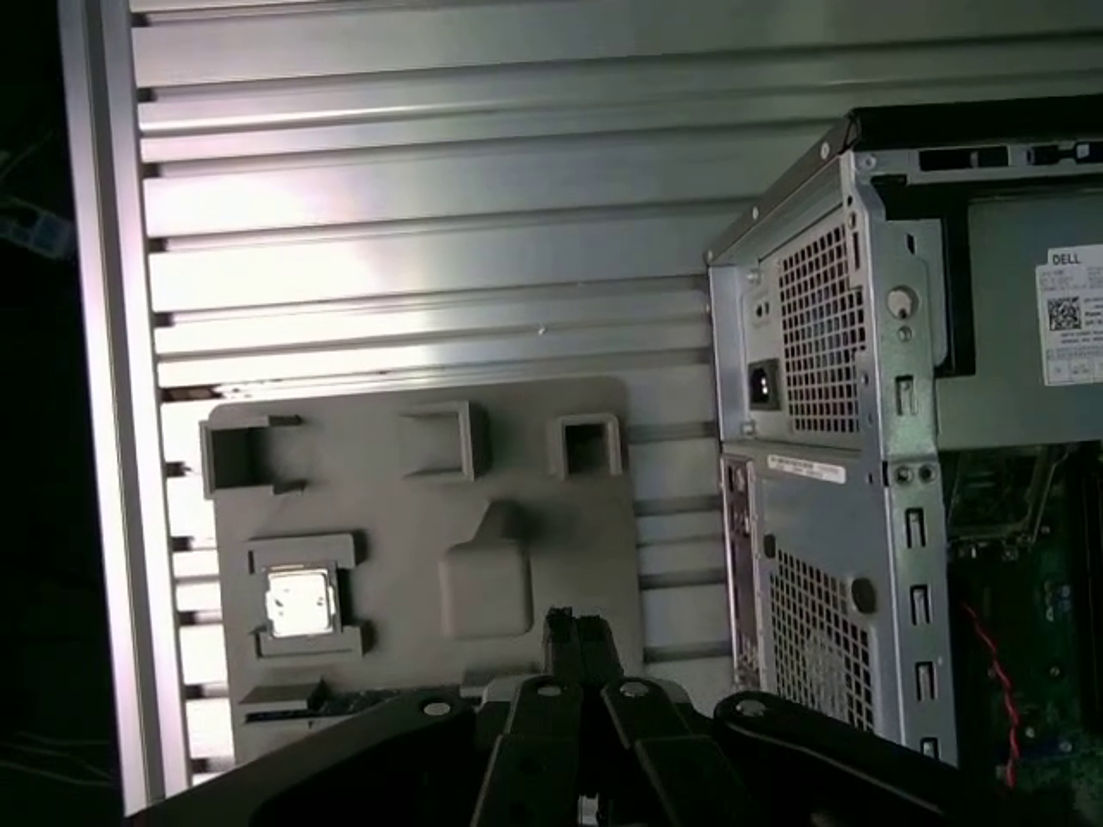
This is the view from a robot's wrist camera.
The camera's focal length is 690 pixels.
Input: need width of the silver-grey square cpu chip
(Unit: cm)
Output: 3.5
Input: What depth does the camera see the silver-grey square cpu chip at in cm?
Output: 34.3
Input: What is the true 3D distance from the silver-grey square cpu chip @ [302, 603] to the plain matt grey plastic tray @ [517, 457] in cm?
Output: 13.2
